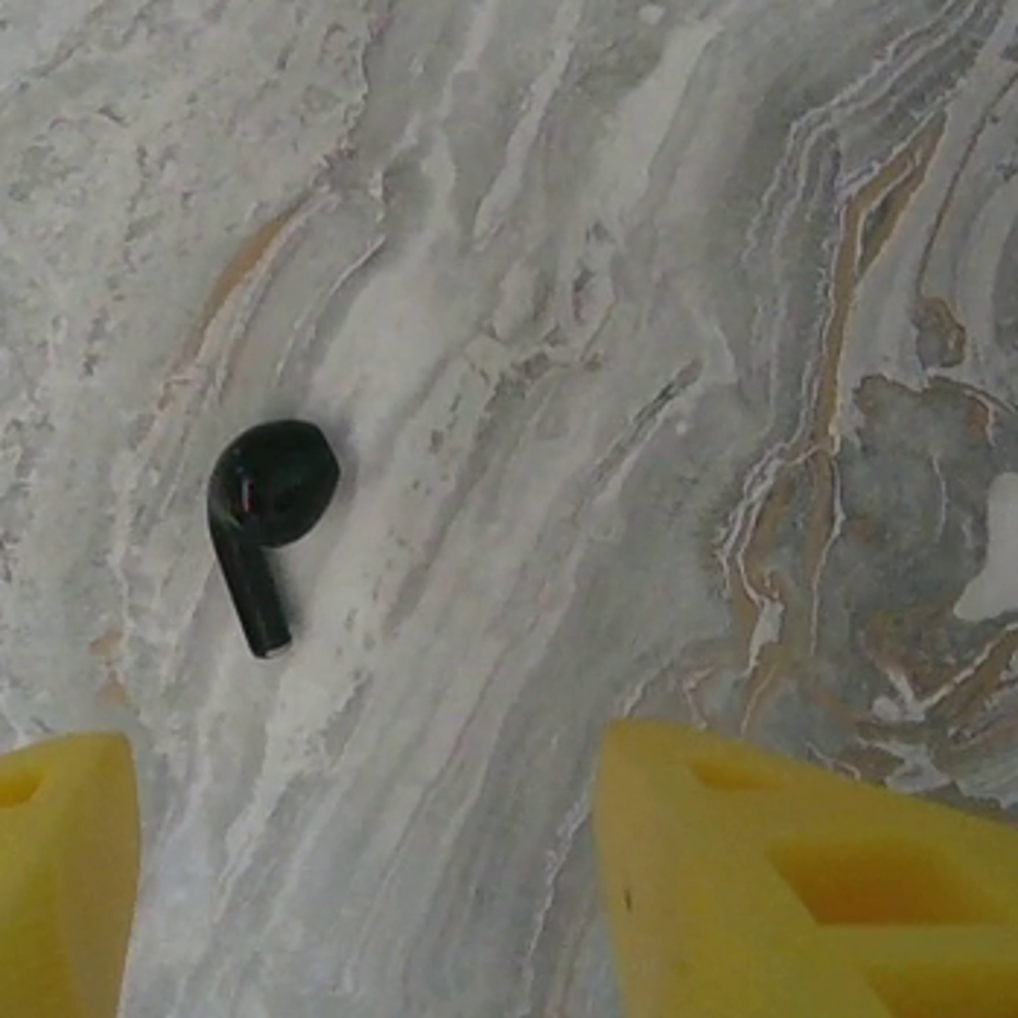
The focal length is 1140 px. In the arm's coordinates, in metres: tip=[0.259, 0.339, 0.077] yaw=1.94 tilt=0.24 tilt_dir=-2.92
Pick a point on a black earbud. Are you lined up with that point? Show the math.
Black earbud: pixel (278, 471)
Where the gripper would land: (343, 514)
Offset right in the image ≈ -0.008 m
Offset up in the image ≈ 0.009 m
Image right, in the arm's axes = (cos(yaw), sin(yaw)) = (cos(1.94), sin(1.94)) = (-0.361, 0.933)
Image up, in the arm's axes = (-sin(yaw), cos(yaw)) = (-0.933, -0.361)
Move = offset right × image right + offset up × image up = -0.008 × (-0.361, 0.933) + 0.009 × (-0.933, -0.361) = (-0.006, -0.011) m
Goal = tip + move = (0.259, 0.339) + (-0.006, -0.011) = (0.253, 0.328) m
Length of the move = √((-0.006)² + (-0.011)²) = 0.013 m
Lined up (within 0.02 m)? 0.013 < 0.02, so yes
